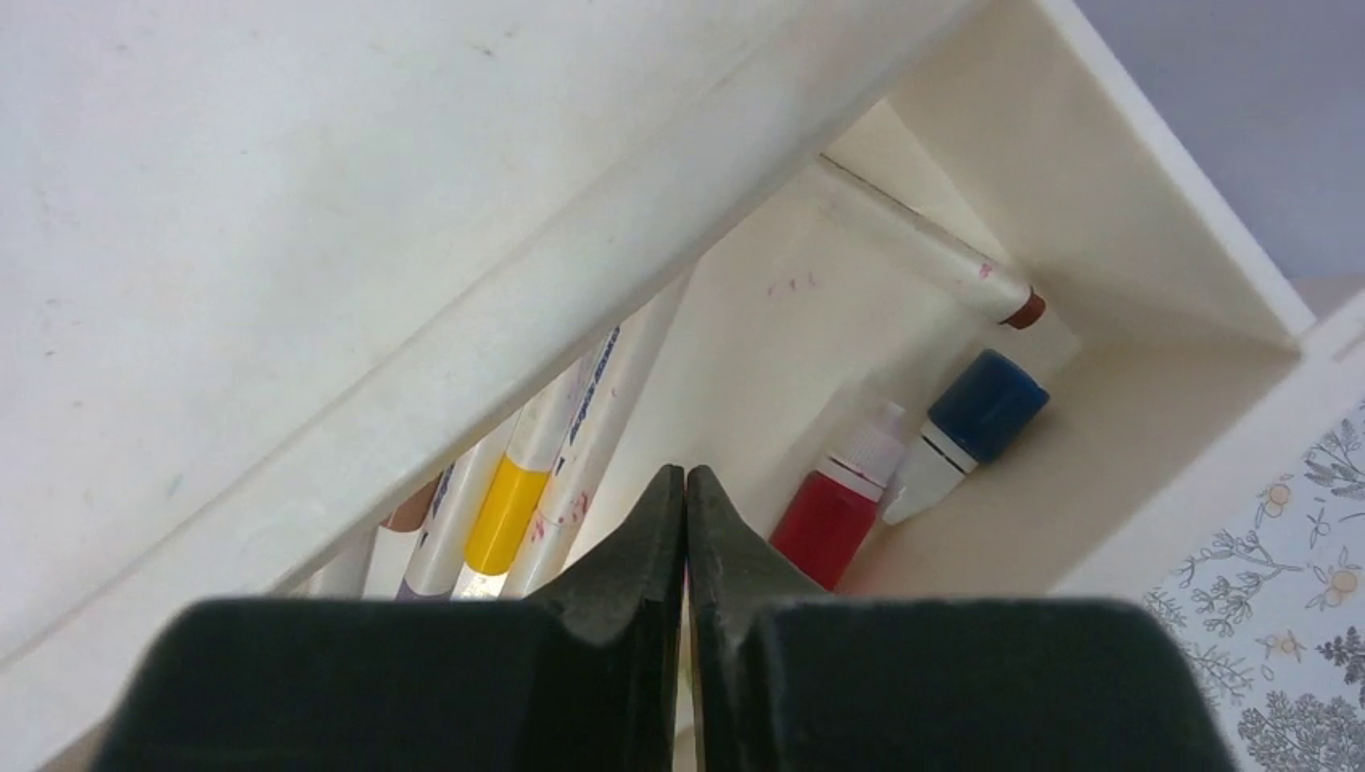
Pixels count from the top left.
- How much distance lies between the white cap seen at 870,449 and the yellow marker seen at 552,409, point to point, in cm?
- The distance separating the white cap seen at 870,449 and the yellow marker seen at 552,409 is roughly 8.0 centimeters.
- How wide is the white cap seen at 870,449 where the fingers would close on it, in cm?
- The real-world width of the white cap seen at 870,449 is close to 1.4 centimeters.
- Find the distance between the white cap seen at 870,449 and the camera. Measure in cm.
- The white cap seen at 870,449 is at a depth of 17.5 centimeters.
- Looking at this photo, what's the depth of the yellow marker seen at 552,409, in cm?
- The camera is separated from the yellow marker seen at 552,409 by 17.5 centimeters.
